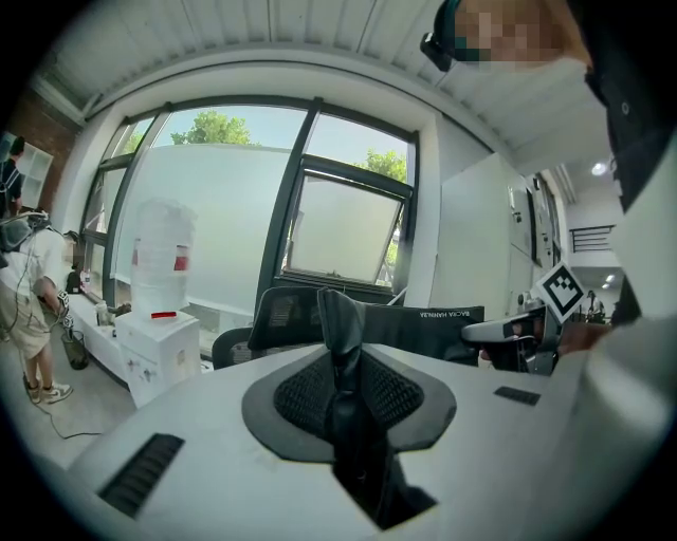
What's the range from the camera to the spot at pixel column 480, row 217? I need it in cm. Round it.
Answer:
57
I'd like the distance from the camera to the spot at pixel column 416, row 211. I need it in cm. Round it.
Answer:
110
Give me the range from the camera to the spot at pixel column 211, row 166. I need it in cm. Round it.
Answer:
87
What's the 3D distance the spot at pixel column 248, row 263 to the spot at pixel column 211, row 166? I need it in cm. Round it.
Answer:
83
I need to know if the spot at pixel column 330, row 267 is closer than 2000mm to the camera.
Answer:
Yes
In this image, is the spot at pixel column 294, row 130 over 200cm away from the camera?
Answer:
No
